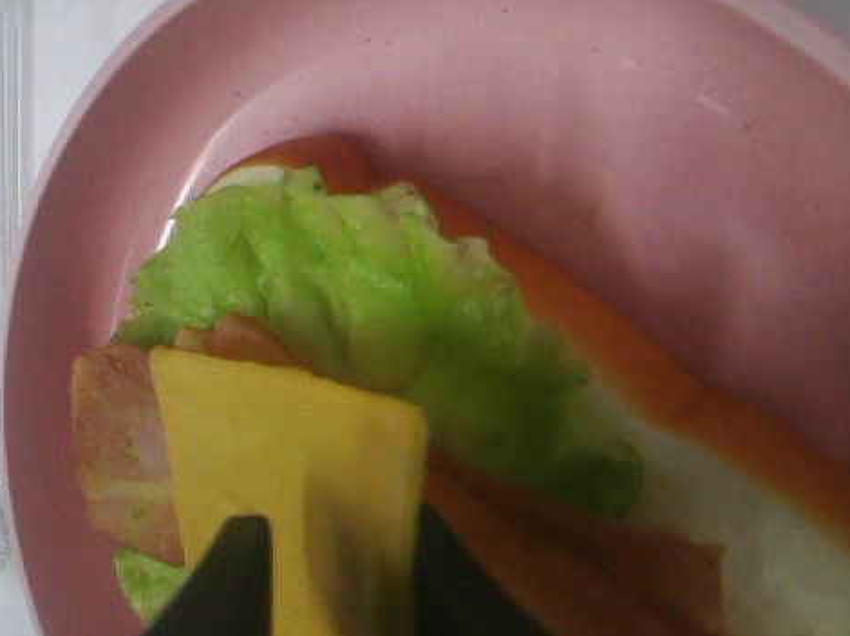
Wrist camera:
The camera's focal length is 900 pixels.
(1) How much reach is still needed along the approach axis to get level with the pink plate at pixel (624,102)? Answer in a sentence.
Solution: I'd say 1.5 in.
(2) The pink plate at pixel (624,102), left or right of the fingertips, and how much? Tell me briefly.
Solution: Just about 1.9 in right.
